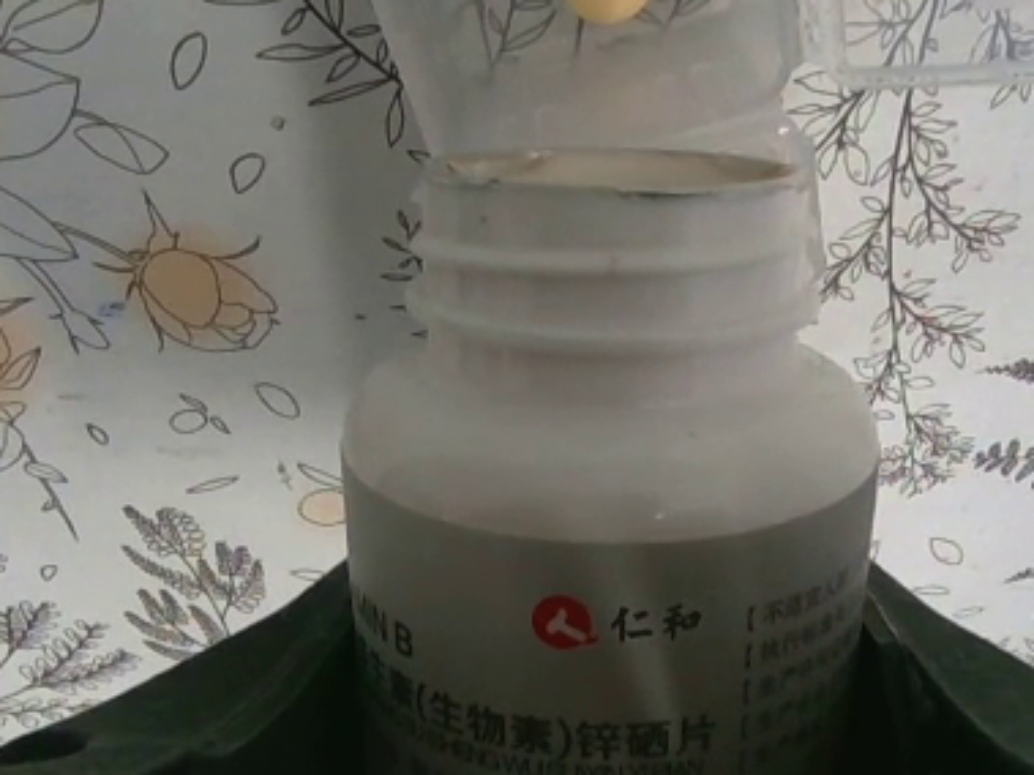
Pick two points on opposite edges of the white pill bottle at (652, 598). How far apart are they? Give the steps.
Actual span ≈ 4.6 cm
Edges: (356, 598), (860, 598)
Apparent span = 860 - 356 = 504 px
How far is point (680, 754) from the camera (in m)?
0.090
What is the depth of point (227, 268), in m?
0.142
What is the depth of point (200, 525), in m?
0.177
